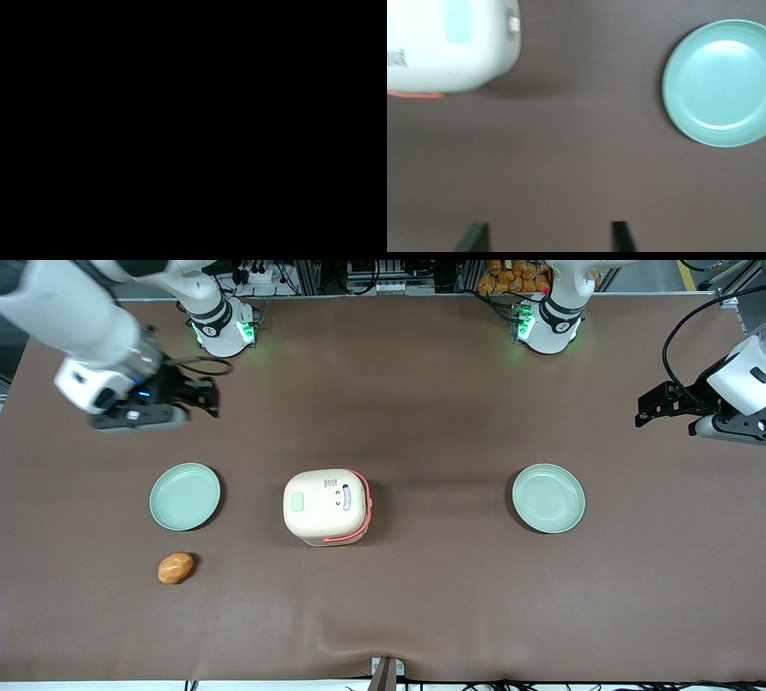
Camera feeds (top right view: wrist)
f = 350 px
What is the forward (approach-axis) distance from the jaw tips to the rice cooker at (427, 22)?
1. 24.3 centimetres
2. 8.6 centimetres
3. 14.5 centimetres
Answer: 1. 24.3 centimetres
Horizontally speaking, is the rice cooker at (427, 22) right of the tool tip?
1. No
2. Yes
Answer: 1. No
